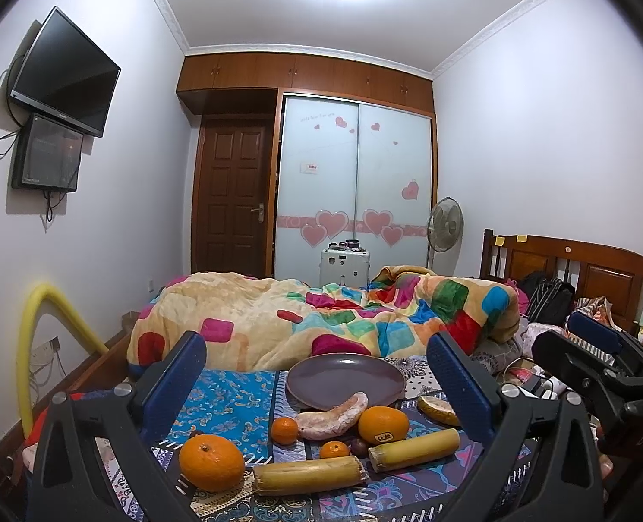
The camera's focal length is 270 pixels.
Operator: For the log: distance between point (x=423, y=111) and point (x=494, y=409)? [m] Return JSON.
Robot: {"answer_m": 2.8}
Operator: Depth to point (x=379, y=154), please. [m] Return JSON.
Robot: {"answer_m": 2.2}
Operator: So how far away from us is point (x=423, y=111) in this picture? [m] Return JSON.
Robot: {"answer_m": 2.2}
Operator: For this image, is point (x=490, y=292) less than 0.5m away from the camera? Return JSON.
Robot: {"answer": false}
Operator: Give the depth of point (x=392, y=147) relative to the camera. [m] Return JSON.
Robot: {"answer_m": 2.2}
